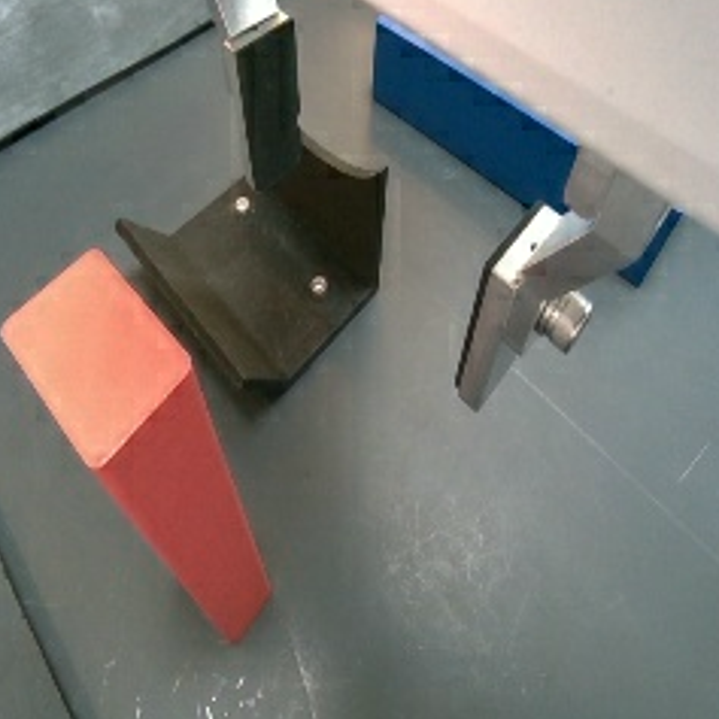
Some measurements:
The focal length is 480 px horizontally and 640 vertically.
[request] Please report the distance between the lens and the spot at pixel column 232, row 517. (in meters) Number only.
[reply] 0.150
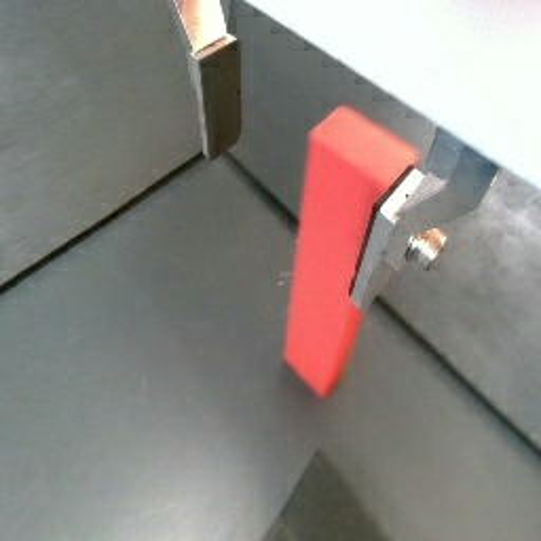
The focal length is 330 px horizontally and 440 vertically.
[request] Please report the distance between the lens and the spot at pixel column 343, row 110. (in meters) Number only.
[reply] 0.151
